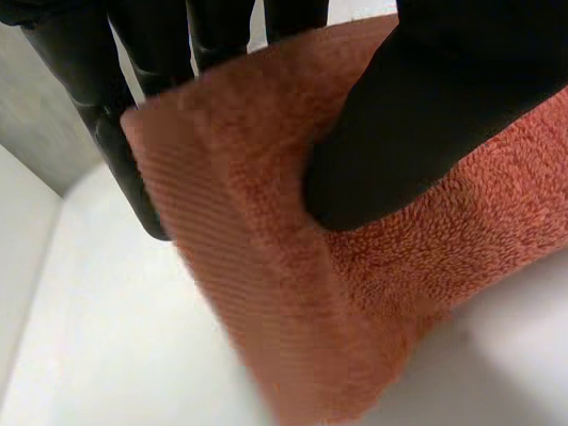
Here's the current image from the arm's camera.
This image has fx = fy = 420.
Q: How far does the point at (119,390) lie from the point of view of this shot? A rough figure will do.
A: 10 in
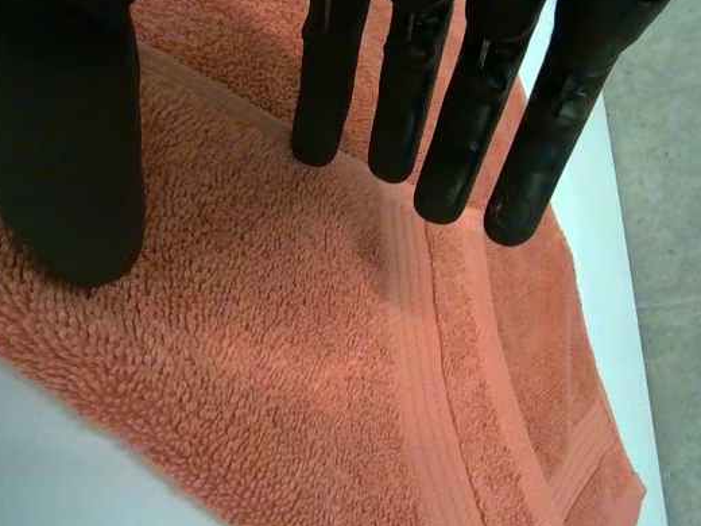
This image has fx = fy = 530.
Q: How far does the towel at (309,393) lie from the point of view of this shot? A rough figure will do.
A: 5 in
